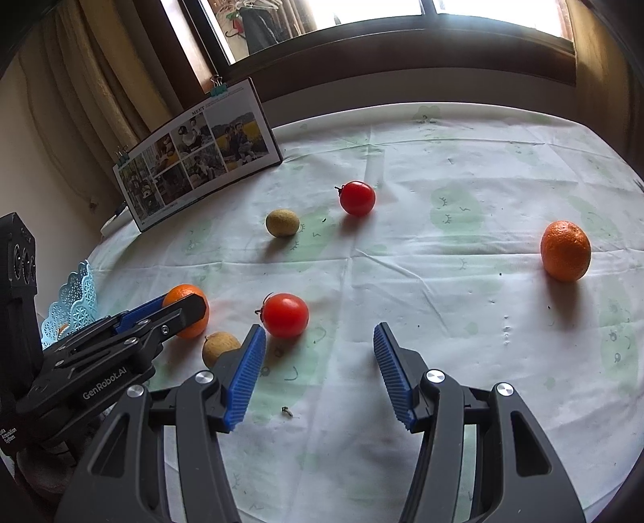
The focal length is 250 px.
Taking depth into account, what's the distance between the red tomato at pixel (285, 316) and the round table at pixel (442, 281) (cm)?
roughly 9.5 centimeters
How wide is the red tomato where the fingers would close on it (cm)?
roughly 2.9 centimeters
What gripper opening do I need for the greenish fruit (cm)?
roughly 2.9 centimeters
